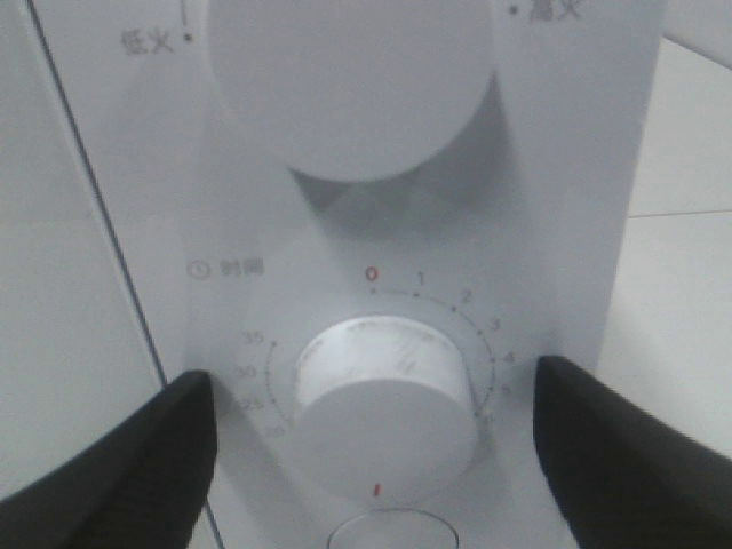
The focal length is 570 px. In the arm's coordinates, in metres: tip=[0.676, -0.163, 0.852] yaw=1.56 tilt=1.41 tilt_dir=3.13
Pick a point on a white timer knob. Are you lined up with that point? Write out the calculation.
White timer knob: at (383, 413)
Spot straight below the gripper: (367, 402)
Gap right in the image ~ 0.002 m
Gap up in the image ~ -0.011 m
Image right, in the arm's axes = (cos(yaw), sin(yaw)) = (cos(1.56), sin(1.56)) = (0.011, 1.000)
Image up, in the arm's axes = (-sin(yaw), cos(yaw)) = (-1.000, 0.011)
Move = gap right * image right + gap up * image up = 0.002 * (0.011, 1.000) + (-0.011) * (-1.000, 0.011) = (0.011, 0.002) m
New position = tip + move = (0.676, -0.163) + (0.011, 0.002) = (0.687, -0.161) m
Distance to move = sqrt(0.011**2 + 0.002**2) = 0.011 m
Lined up (within 0.02 m)? 0.011 < 0.02, so yes
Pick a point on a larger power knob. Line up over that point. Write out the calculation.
Larger power knob: at (349, 80)
Spot straight below the gripper: (367, 402)
Gap right in the image ~ -0.005 m
Gap up in the image ~ -0.012 m (as if seen from straight overhead; perspective puts the point's pixel above the landing spot)
Image right, in the arm's axes = (cos(yaw), sin(yaw)) = (cos(1.56), sin(1.56)) = (0.011, 1.000)
Image up, in the arm's axes = (-sin(yaw), cos(yaw)) = (-1.000, 0.011)
Move = gap right * image right + gap up * image up = -0.005 * (0.011, 1.000) + (-0.012) * (-1.000, 0.011) = (0.012, -0.005) m
New position = tip + move = (0.676, -0.163) + (0.012, -0.005) = (0.688, -0.168) m
Distance to move = sqrt(0.012**2 + (-0.005)**2) = 0.013 m
Lined up before the move (within 0.02 m)? 0.013 < 0.02, so yes
